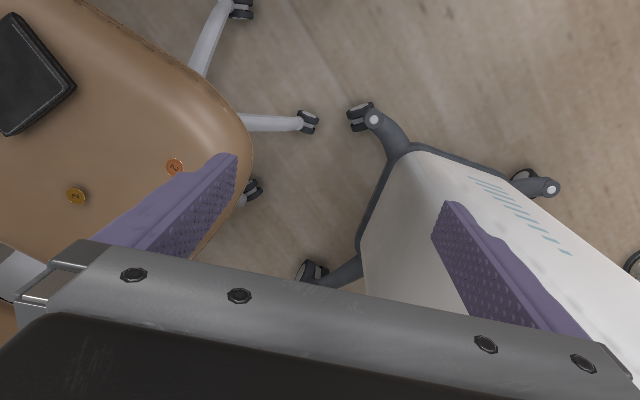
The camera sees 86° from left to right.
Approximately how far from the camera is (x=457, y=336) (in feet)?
0.229

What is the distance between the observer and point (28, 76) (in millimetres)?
382

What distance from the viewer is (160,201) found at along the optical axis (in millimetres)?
116

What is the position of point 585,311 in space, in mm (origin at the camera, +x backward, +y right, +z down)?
(-322, 249, 105)

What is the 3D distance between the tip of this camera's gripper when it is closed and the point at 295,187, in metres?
0.865

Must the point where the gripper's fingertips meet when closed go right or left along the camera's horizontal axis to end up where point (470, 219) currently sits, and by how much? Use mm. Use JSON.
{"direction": "right", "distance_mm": 62}

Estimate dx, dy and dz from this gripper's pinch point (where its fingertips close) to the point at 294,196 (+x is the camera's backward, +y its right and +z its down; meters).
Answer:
(-0.872, -0.088, -0.010)

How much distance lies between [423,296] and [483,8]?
0.745 meters

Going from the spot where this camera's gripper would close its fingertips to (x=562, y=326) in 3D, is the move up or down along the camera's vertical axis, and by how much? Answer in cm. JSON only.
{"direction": "down", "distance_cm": 3.7}

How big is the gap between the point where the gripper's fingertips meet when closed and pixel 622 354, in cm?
27.7

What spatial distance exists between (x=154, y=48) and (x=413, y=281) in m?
0.482

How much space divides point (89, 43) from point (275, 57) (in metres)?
0.566

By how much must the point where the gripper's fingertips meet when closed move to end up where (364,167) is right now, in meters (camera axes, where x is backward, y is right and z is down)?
(-0.825, 0.121, -0.095)

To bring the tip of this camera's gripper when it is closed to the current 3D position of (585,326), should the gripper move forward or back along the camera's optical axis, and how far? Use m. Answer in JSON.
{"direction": "forward", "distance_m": 0.114}

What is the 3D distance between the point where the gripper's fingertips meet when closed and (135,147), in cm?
34.6

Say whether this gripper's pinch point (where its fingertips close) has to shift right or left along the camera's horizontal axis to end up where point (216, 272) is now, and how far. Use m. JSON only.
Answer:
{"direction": "left", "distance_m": 0.031}

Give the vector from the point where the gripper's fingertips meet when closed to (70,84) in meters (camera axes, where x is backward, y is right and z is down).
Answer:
(-0.204, -0.292, -0.130)

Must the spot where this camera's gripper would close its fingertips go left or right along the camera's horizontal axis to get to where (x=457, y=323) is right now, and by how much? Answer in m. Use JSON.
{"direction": "right", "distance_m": 0.020}

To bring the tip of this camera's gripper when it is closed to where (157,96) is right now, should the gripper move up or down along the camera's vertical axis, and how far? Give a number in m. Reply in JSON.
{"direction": "up", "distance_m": 0.121}

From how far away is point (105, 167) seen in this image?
0.440 meters
